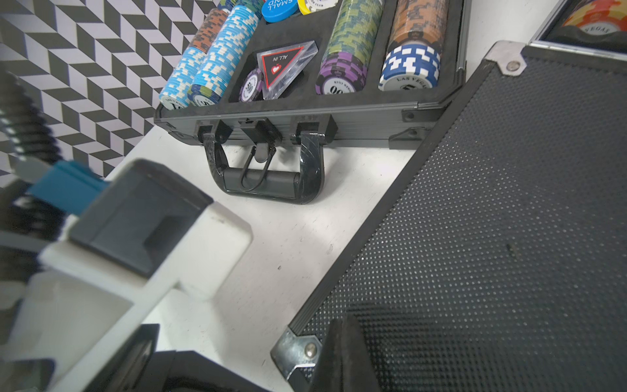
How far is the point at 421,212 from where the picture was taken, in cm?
about 10.8 centimetres
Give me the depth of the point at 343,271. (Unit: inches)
about 4.4 inches
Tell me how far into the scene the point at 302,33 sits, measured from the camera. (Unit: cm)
about 25.7 centimetres
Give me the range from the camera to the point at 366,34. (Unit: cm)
about 18.8 centimetres
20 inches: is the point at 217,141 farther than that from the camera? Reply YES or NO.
NO
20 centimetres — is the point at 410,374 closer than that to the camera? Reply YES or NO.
YES
